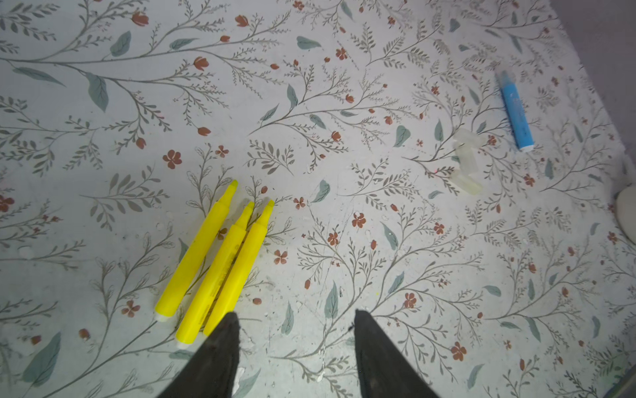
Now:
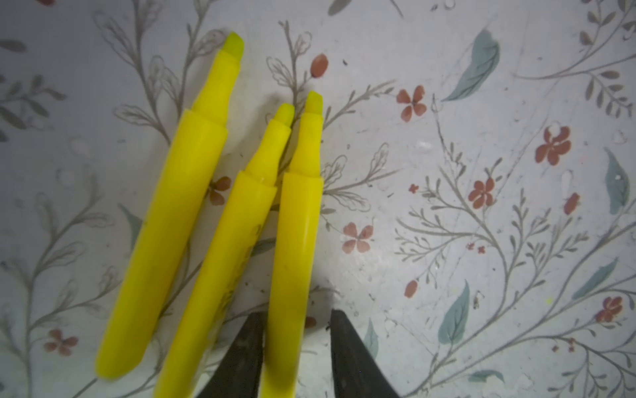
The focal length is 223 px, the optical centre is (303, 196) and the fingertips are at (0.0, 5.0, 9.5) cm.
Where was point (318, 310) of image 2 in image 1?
[262, 294]
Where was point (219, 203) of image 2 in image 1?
[221, 239]
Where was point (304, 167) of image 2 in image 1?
[262, 222]
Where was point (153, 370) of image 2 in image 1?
[174, 328]
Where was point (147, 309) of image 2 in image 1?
[179, 292]
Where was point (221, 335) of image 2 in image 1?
[212, 307]
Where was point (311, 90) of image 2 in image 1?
[261, 197]
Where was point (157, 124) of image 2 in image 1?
[201, 207]
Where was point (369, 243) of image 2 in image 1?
[286, 259]
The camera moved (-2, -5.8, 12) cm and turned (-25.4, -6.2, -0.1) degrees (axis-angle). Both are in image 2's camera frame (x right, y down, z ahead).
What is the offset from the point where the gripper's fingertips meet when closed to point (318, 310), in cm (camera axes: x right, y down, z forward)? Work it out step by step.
Match in image 1: (262, 294)
Lens distortion: small
With the camera's turn undone = (262, 294) rotated by (25.4, 6.2, 0.1) degrees = (289, 189)
Disparity in y = 189 - 310 = -121 px
Pixels from centre = 189 - 196 = -7 px
Depth = (focal length · move down - pixels from centre · move ahead) / disparity = (223 · (-5.8) - (-7) · 12) / (-121) = (-1293.4 - (-84)) / (-121) = -1209.4 / (-121) = 10.0 cm
Right of the camera ≈ 0.7 cm
Down from the camera ≈ 4.8 cm
Offset = (right, down, depth) - fingertips = (0.7, 4.8, 10.0) - (0.0, 5.0, 9.5) = (0.7, -0.2, 0.5) cm
Is that point where the fingertips would close? maybe
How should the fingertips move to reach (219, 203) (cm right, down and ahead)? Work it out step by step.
Match in image 1: (221, 239)
Lens distortion: small, but non-square pixels can throw off triangulation
Estimated depth ≈ 8.3 cm
Right of the camera = (x - centre x) · depth / focal length = (219 - 303) · 8.3 / 223 = -3.1 cm
Down from the camera = (y - centre y) · depth / focal length = (203 - 196) · 8.3 / 223 = 0.3 cm
Offset = (right, down, depth) - fingertips = (-3.1, 0.3, 8.3) - (0.0, 5.0, 9.5) = (-3.1, -4.7, -1.2) cm
Is that point where the fingertips would close? no
